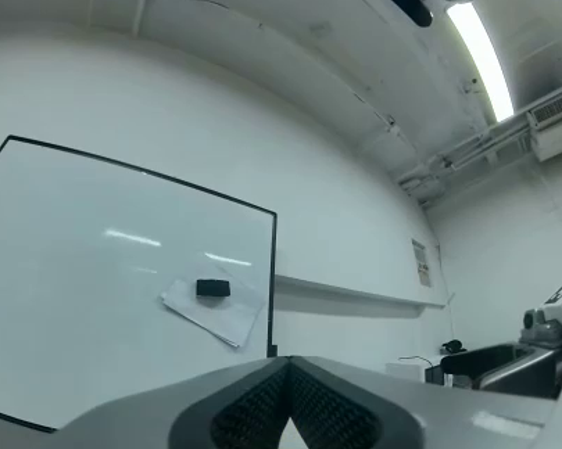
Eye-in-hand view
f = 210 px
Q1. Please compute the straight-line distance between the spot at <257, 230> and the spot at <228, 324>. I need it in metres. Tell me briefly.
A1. 0.41 m or so.

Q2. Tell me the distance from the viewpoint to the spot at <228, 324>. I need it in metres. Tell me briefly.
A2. Roughly 0.66 m.

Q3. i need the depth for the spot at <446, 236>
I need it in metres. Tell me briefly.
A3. It's 2.64 m away.

